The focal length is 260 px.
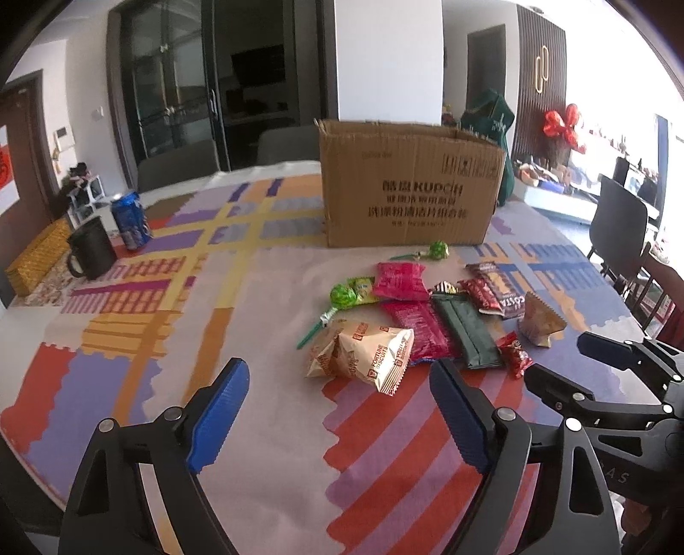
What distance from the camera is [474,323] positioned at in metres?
0.22

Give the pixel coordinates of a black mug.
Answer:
[92, 254]

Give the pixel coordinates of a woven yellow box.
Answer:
(36, 256)

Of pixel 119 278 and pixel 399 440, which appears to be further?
pixel 119 278

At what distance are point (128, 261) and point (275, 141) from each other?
22.59 inches

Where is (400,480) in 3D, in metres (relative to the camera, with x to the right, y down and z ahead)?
(0.042, 0.128, 0.140)

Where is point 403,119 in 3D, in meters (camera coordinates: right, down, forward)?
(0.368, -0.977, 1.242)

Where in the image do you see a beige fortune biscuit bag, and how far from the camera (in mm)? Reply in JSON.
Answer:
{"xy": [364, 354], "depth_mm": 176}

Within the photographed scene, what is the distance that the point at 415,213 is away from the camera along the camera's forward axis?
12.22 inches

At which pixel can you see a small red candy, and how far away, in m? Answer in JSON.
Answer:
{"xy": [515, 359], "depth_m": 0.192}

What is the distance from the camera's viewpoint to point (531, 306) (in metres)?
0.20

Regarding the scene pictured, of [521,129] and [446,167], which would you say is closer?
[446,167]

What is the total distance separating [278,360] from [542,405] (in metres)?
0.24

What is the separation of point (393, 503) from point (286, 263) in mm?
282

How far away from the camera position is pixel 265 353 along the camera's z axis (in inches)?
8.84

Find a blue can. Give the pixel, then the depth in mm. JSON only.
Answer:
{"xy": [131, 220], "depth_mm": 348}

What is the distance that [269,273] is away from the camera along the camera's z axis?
31.1 cm

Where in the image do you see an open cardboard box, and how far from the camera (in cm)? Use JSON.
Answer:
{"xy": [411, 188], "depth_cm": 28.6}

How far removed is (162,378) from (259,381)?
102mm

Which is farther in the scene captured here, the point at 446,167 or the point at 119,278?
the point at 119,278

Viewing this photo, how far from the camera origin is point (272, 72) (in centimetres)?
248.7

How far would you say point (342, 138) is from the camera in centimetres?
24.4

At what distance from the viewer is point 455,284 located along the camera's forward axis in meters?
0.28
